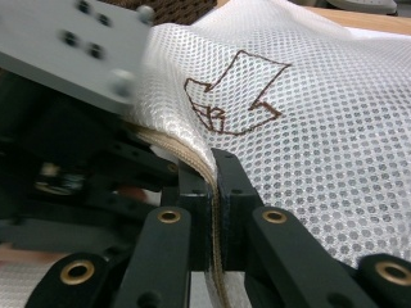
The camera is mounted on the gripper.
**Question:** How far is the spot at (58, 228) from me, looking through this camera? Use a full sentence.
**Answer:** Measured from the camera, the spot at (58, 228) is 4 inches away.

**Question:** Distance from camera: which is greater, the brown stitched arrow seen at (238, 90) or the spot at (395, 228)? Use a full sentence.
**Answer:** Between the spot at (395, 228) and the brown stitched arrow seen at (238, 90), the one that lies farther from the camera is the brown stitched arrow seen at (238, 90).

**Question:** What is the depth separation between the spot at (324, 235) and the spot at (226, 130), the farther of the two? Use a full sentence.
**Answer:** Relative to the camera, the spot at (226, 130) is deeper than the spot at (324, 235) by 2 inches.

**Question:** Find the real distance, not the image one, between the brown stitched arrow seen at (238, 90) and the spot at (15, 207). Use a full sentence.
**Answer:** A straight line from the brown stitched arrow seen at (238, 90) to the spot at (15, 207) would be 6 inches long.

